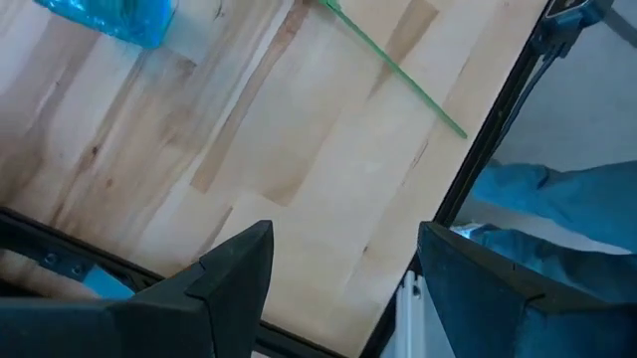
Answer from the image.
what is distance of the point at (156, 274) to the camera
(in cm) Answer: ~28.5cm.
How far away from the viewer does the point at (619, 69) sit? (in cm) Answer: ~140.9cm.
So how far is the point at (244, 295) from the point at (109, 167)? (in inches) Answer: ~10.1in.
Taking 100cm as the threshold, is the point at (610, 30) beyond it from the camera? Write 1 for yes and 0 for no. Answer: 1
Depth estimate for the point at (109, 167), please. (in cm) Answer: ~27.2cm.
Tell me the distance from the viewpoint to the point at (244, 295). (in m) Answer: ~0.075m.
